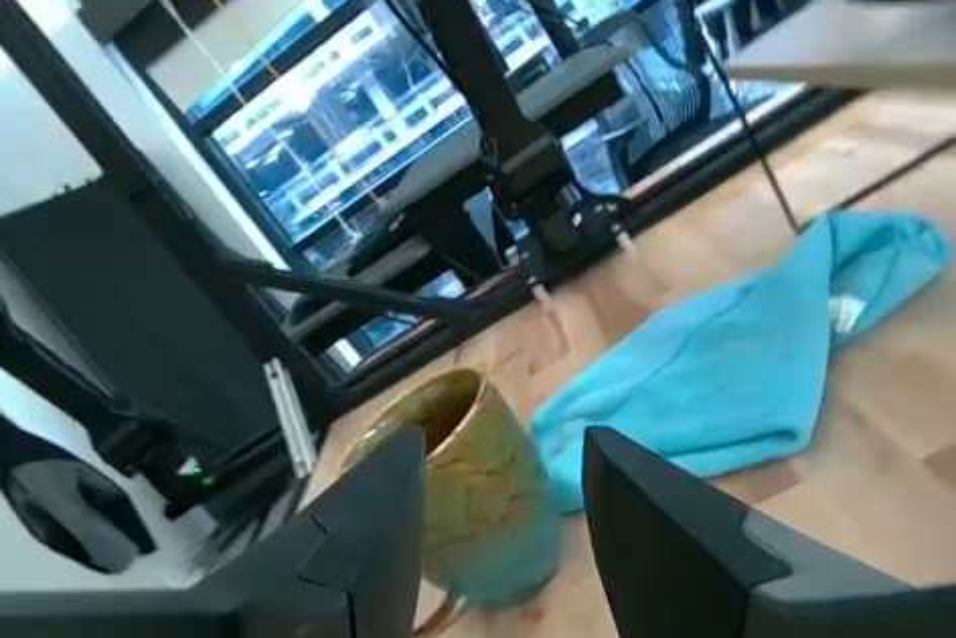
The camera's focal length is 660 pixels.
Would rotating the camera to the left push the teal cloth at pixel x=705, y=387 further from the centre of view?
[1] no
[2] yes
2
In a top-bottom mirrored copy of this photo, which side shows the teal cloth at pixel x=705, y=387, left or right?
[1] left
[2] right
2
